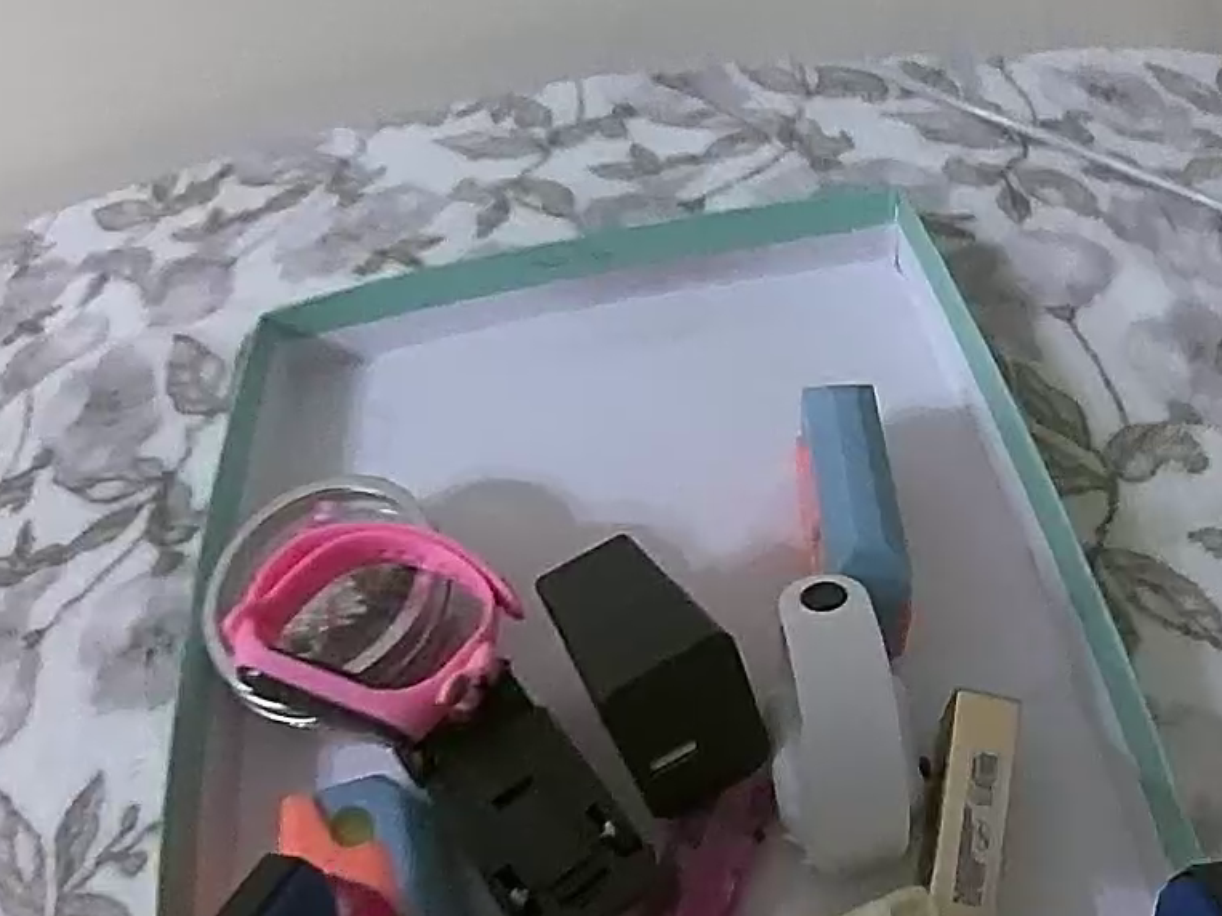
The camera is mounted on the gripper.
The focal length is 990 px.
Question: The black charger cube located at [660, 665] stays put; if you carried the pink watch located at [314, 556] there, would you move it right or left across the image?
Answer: Right.

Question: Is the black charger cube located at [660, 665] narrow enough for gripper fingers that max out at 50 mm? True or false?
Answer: True.

